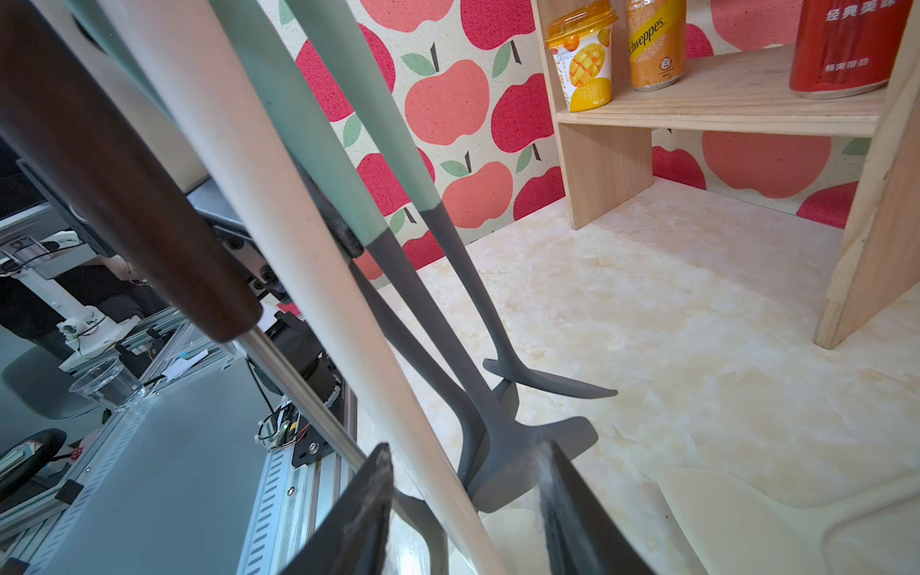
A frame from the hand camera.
[request] how far do I still have to push forward to be even with the spatula at pixel column 752, row 535
Reply in plain English.
[reply] I'd say 7.6 centimeters.
[request] What planar move lines the claw up with the spatula at pixel column 752, row 535, no forward motion? Reply in plain English.
[reply] Move the gripper 22.0 centimeters to the right and 18.7 centimeters down.
